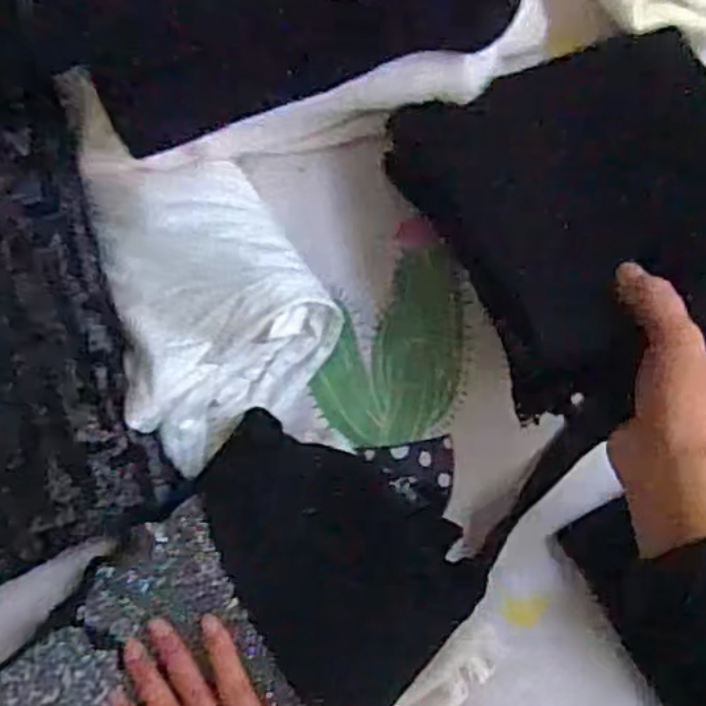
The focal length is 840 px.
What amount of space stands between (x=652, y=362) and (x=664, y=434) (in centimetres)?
3.9

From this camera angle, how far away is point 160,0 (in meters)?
0.525

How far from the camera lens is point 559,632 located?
51.6 centimetres

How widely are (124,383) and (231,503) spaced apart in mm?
104

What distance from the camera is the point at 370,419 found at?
1.814 ft

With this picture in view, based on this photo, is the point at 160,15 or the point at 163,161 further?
the point at 163,161

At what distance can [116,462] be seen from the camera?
0.541 m

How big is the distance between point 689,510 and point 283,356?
29.6 cm

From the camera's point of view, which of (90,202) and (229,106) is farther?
(90,202)

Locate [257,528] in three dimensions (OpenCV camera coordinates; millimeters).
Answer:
(-57, 111, 524)

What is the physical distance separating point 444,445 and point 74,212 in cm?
28.4

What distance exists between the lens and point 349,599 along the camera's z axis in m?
0.518

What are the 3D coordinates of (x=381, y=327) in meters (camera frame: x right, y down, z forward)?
(0.021, -0.015, 0.559)

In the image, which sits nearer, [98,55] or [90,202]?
[98,55]

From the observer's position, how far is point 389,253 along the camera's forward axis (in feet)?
1.863

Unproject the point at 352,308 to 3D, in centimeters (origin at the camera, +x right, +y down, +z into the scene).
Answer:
(0.2, -2.7, 56.3)

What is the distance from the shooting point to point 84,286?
56.2 centimetres

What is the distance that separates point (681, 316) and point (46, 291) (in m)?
0.386

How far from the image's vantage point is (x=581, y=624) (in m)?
0.516

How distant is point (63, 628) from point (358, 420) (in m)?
0.228

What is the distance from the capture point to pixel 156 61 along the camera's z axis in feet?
1.740
